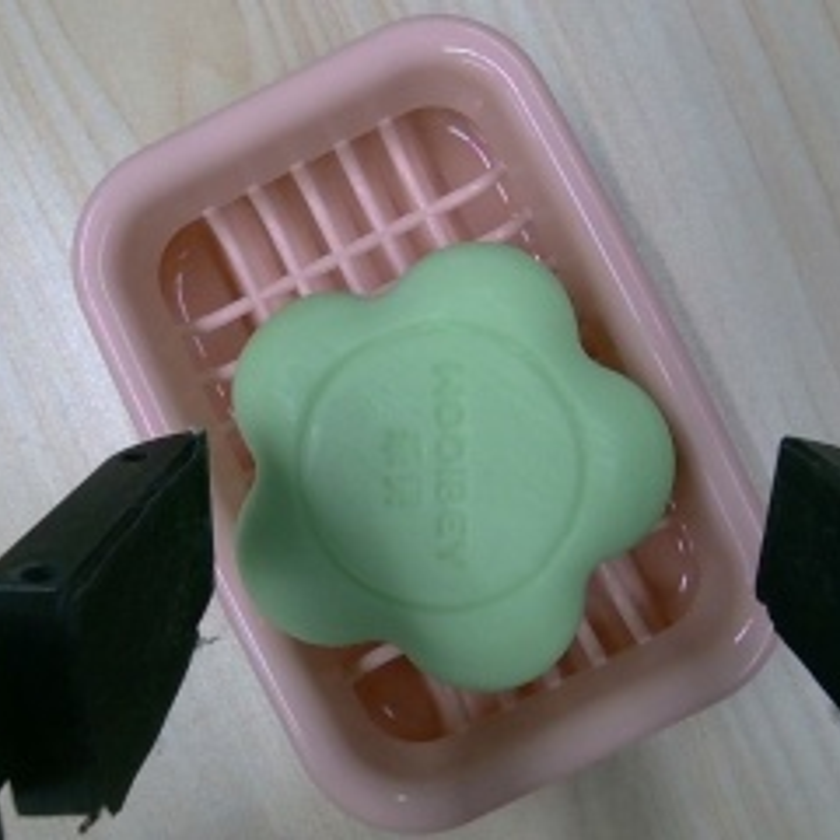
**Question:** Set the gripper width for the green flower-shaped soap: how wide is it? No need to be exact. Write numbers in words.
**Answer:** Fifty-nine millimetres.

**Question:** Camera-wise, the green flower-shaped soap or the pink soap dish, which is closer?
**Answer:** The green flower-shaped soap.

